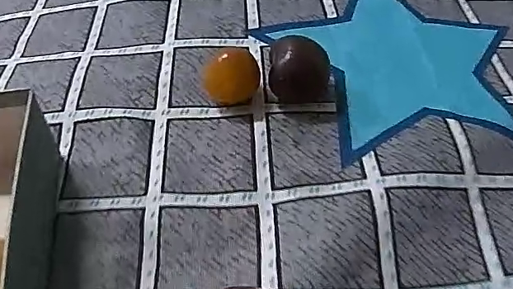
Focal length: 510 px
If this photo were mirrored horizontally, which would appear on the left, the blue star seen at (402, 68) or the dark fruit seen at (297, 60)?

the blue star

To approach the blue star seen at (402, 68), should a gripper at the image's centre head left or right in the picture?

right

